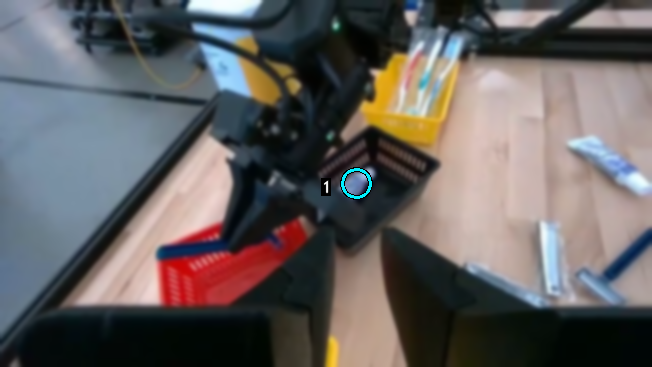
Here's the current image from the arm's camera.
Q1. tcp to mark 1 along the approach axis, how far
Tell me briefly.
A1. About 29.2 centimeters, forward only.

